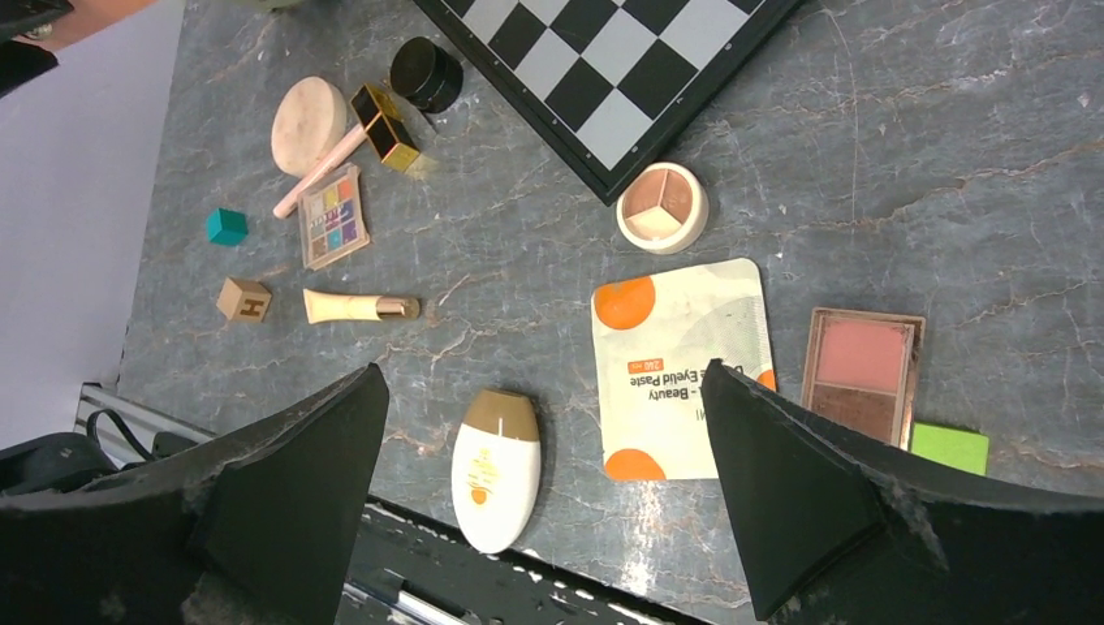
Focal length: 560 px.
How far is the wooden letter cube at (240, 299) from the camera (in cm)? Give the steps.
Real size: about 4.2 cm
Edge pixels: (219, 296), (267, 305)
Size in pixels = sqrt((267 - 219)^2 + (305 - 296)^2) = 49 px
Distance = focal length * real size / size in pixels = 560 * 4.2 / 49 = 48.0 cm
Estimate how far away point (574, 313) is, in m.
0.348
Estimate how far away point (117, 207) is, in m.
0.703
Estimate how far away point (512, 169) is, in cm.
38.6
